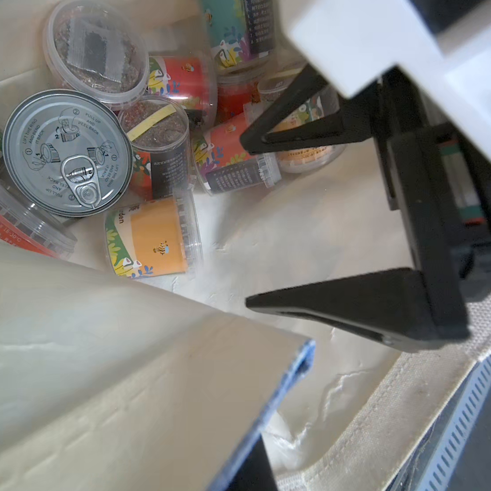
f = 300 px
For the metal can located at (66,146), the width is 7 cm.
